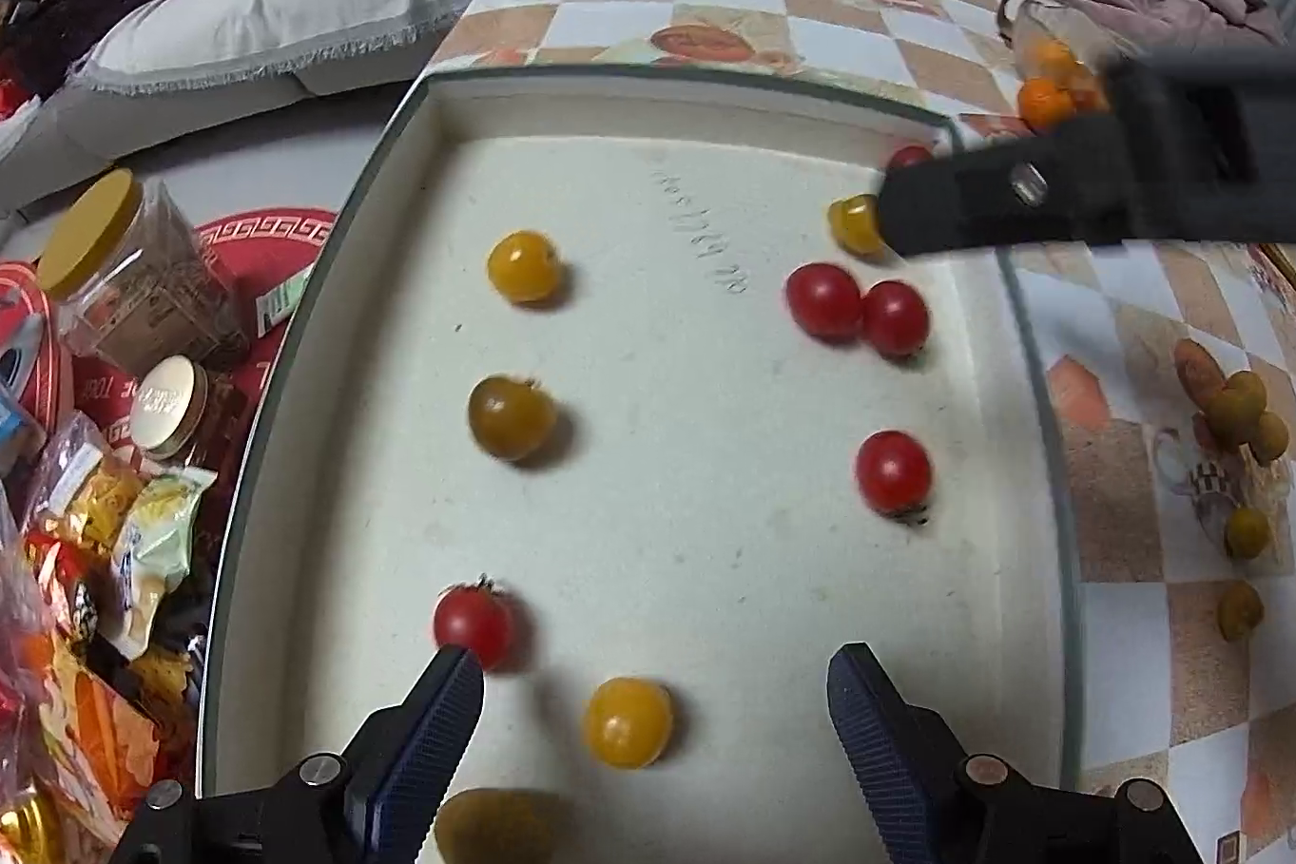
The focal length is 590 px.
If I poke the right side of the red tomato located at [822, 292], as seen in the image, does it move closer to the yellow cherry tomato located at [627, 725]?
Yes.
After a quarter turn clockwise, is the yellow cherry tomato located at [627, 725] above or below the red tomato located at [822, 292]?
Above.
